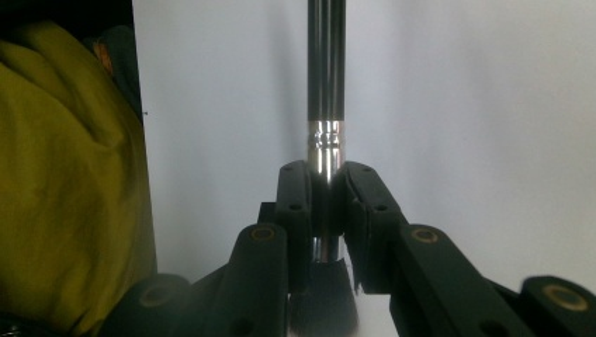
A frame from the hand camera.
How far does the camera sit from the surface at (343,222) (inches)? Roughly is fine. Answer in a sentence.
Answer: Looking through the camera, the surface at (343,222) is about 3 in away.
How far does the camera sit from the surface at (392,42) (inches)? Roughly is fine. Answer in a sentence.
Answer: Looking through the camera, the surface at (392,42) is about 7 in away.
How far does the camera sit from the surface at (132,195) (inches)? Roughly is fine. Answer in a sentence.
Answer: Looking through the camera, the surface at (132,195) is about 10 in away.
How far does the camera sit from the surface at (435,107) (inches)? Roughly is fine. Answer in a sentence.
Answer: Looking through the camera, the surface at (435,107) is about 7 in away.
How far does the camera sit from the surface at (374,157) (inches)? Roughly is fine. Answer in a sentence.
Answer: Looking through the camera, the surface at (374,157) is about 7 in away.
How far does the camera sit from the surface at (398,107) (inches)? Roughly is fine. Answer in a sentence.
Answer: Looking through the camera, the surface at (398,107) is about 7 in away.
